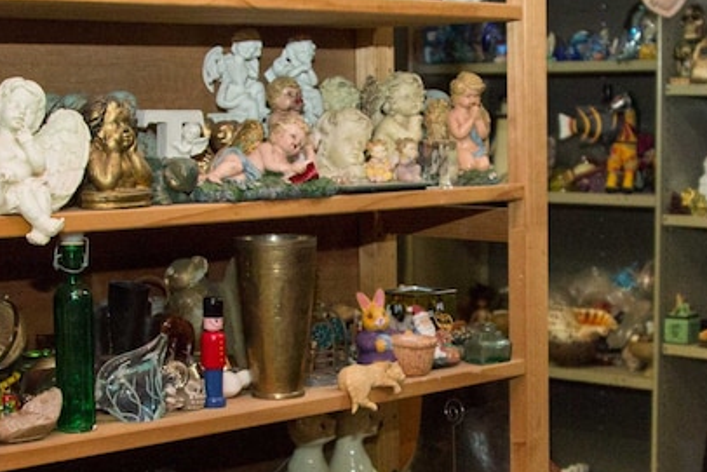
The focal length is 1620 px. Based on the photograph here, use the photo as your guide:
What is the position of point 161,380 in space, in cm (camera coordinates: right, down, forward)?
(-29, 22, 245)

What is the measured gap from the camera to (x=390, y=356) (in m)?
2.81

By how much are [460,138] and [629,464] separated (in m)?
2.91

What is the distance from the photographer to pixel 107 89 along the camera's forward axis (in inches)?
110

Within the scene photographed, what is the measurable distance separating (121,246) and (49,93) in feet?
0.95

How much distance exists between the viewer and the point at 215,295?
2708mm

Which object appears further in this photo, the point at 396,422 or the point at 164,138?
the point at 396,422

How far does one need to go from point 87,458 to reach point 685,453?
2.75 m

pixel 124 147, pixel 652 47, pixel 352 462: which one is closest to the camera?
pixel 124 147

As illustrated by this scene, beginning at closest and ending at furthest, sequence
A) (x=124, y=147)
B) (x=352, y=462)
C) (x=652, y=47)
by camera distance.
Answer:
(x=124, y=147)
(x=352, y=462)
(x=652, y=47)

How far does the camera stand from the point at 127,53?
282 centimetres

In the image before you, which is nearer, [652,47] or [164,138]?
[164,138]

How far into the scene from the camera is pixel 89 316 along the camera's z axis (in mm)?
2370

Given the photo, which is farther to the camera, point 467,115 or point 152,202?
point 467,115

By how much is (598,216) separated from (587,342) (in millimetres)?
628

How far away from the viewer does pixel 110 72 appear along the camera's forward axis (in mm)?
2792

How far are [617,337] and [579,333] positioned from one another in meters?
0.13

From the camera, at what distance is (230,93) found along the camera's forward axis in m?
2.82

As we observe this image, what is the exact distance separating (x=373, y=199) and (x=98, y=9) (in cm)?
55

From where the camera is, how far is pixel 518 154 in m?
2.94

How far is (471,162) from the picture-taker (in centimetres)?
299

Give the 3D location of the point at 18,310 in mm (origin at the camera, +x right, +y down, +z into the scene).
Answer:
(-490, 110, 2382)

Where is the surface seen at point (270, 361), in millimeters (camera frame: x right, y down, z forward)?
(-133, 201, 2595)
